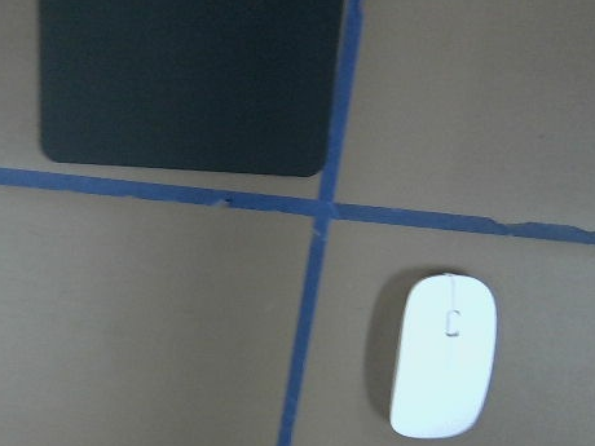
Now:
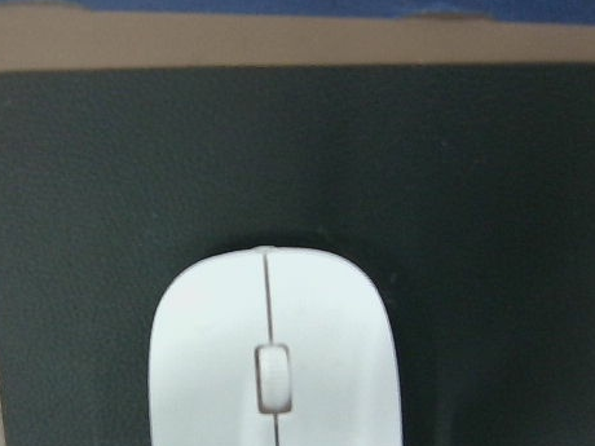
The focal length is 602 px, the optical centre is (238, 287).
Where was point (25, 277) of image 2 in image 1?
out of view
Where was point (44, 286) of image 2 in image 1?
out of view
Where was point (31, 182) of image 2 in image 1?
out of view
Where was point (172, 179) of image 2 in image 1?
out of view
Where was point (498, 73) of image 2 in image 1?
out of view
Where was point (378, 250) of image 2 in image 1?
out of view
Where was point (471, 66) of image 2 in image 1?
out of view
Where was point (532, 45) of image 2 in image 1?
out of view
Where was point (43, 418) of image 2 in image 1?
out of view
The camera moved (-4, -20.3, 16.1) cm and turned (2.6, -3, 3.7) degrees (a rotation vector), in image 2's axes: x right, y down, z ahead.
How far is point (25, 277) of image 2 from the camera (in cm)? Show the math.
In image 1: out of view, so can't triangulate
Depth by eye ≈ 15.2 cm
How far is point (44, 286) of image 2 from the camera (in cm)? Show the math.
In image 1: out of view, so can't triangulate
Depth by eye ≈ 15.3 cm
